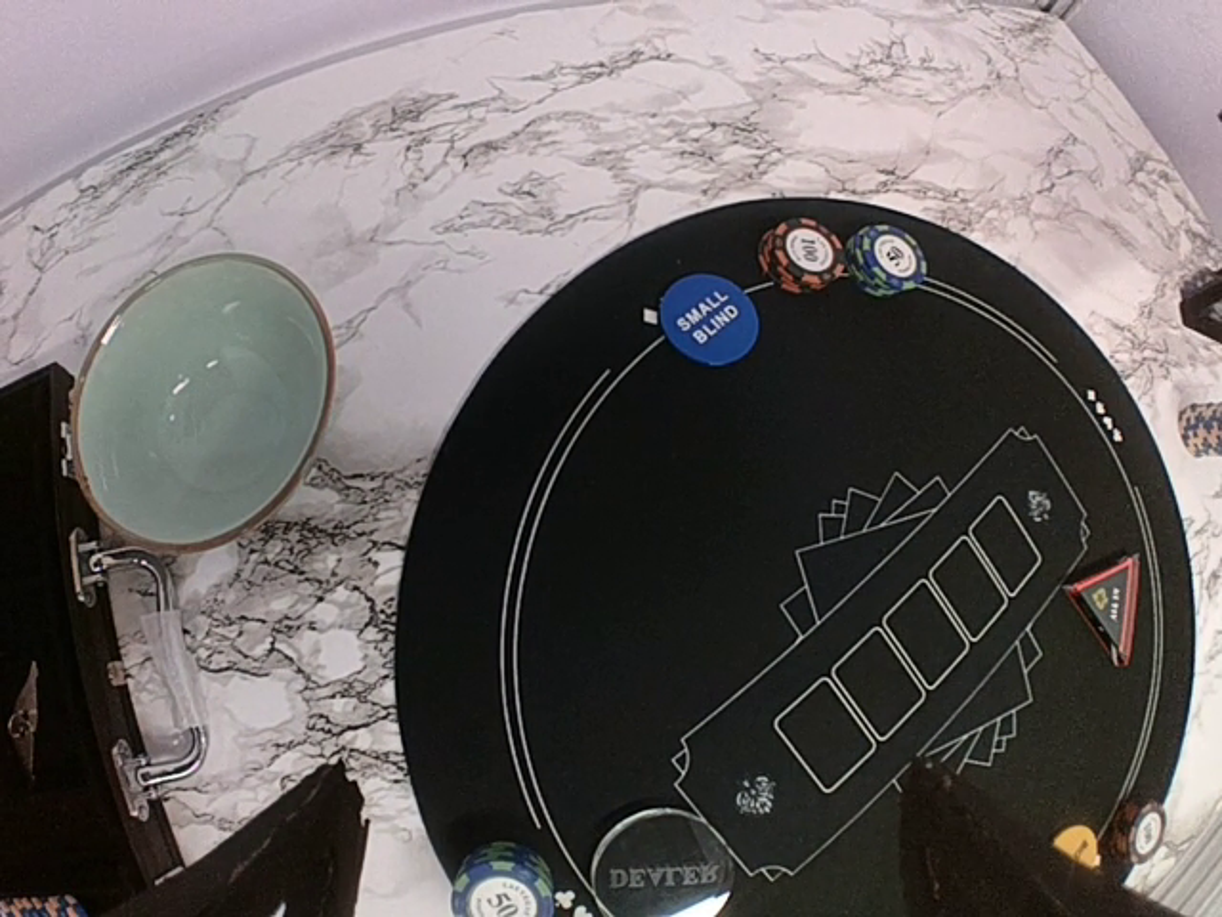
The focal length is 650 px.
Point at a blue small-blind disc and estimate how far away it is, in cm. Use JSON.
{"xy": [711, 319], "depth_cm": 30.2}
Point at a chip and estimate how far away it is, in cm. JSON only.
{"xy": [799, 253], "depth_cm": 30.8}
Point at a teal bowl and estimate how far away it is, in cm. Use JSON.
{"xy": [205, 386], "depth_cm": 23.5}
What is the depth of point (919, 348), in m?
0.320
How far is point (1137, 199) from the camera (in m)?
0.410
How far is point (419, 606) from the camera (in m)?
0.255
